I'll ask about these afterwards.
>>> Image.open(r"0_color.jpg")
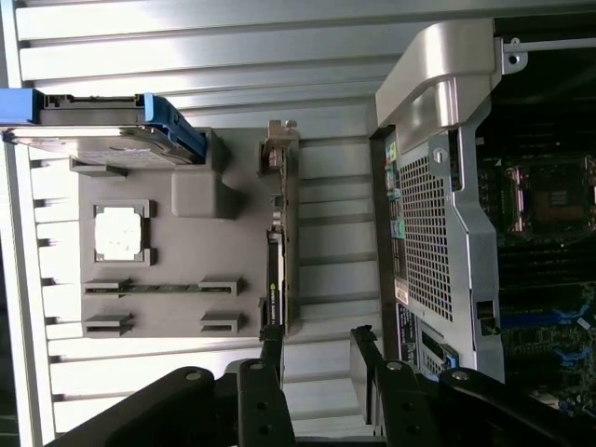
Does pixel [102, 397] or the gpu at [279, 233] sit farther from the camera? pixel [102, 397]
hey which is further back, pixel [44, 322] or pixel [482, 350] pixel [44, 322]
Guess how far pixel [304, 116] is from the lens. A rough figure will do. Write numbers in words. thirty-seven centimetres
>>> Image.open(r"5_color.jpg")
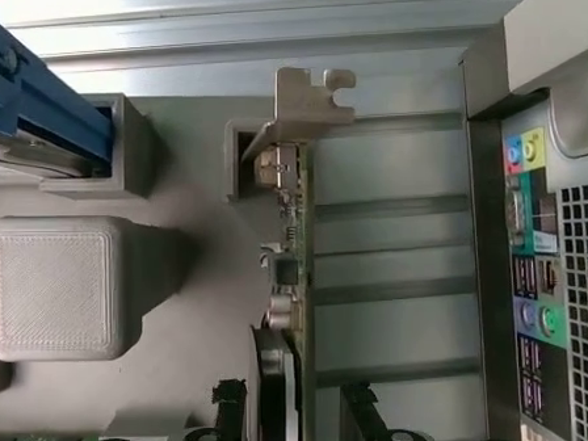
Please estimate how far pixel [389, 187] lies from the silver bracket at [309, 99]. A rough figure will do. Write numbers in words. fourteen centimetres
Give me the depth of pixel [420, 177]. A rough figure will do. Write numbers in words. twenty-five centimetres
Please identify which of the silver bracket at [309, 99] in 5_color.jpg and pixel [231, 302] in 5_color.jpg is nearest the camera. the silver bracket at [309, 99] in 5_color.jpg
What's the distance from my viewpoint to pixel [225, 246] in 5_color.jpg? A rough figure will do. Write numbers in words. twenty-four centimetres
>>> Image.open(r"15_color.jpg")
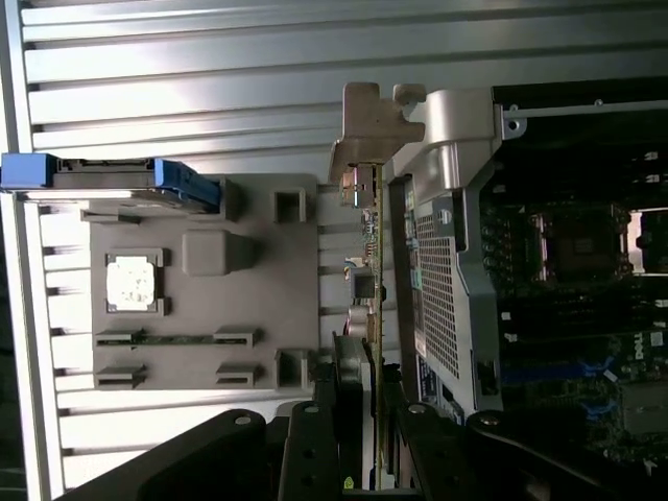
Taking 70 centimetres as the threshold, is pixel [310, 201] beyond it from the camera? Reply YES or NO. NO
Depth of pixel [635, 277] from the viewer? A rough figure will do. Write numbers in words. thirty-eight centimetres
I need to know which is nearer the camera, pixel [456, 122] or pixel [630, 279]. pixel [456, 122]
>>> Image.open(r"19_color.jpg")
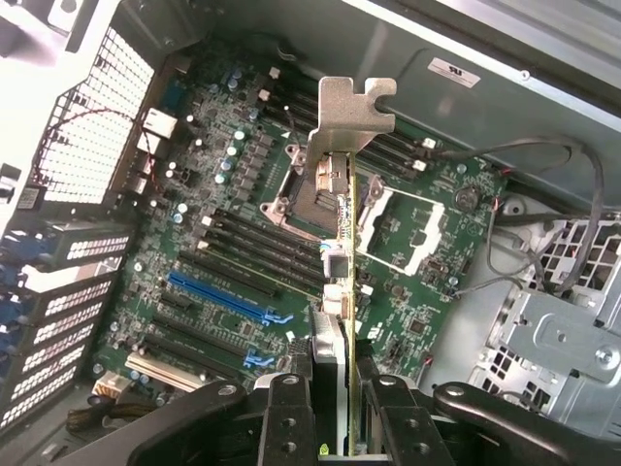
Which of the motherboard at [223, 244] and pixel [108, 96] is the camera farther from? the motherboard at [223, 244]
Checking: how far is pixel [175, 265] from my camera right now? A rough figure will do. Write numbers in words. thirty-four centimetres
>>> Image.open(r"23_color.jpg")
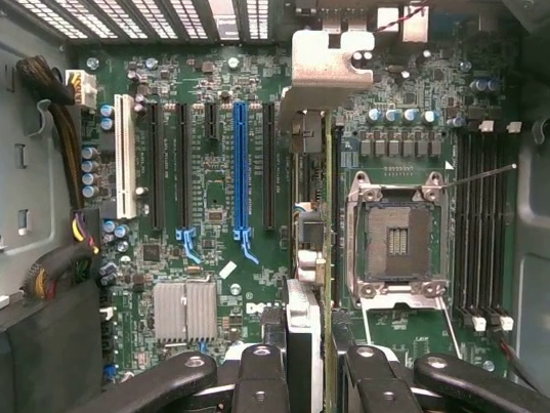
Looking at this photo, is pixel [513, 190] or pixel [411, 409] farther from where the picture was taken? pixel [513, 190]
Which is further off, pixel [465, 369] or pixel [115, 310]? pixel [115, 310]
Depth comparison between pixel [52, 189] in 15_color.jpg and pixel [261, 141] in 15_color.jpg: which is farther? pixel [261, 141] in 15_color.jpg
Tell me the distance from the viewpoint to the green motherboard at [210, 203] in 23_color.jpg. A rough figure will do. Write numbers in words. twenty-nine centimetres
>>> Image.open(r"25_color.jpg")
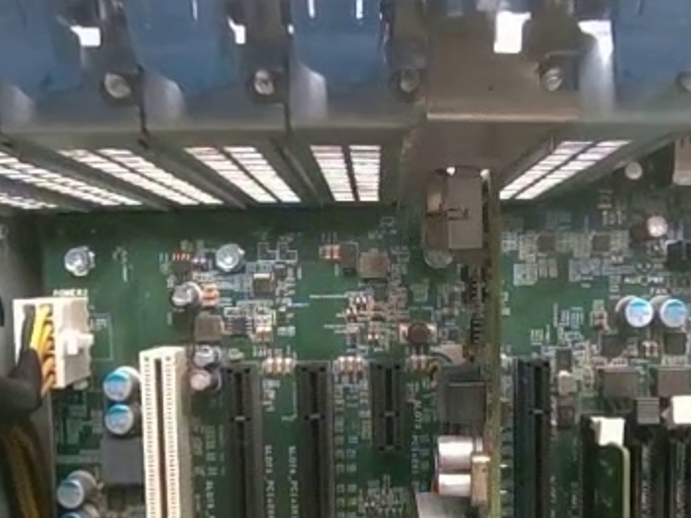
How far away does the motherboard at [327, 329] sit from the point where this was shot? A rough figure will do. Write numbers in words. twenty-two centimetres
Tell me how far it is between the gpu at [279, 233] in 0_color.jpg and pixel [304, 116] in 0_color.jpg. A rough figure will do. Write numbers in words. fourteen centimetres
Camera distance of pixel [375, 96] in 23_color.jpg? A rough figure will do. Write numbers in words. twenty-nine centimetres
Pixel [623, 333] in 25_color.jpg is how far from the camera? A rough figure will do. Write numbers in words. twenty-two centimetres
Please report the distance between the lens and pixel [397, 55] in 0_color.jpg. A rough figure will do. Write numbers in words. thirty-seven centimetres
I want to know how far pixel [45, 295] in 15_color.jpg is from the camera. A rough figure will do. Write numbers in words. forty centimetres
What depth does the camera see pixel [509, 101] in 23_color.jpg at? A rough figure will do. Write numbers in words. twenty-nine centimetres
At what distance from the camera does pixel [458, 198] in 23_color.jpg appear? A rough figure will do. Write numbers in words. thirty centimetres
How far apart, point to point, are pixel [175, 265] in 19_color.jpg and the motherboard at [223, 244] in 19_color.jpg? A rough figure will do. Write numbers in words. five centimetres
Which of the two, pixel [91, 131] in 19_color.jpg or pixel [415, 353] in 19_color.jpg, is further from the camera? pixel [415, 353] in 19_color.jpg
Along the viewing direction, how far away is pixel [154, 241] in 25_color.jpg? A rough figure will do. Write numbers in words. twenty-two centimetres
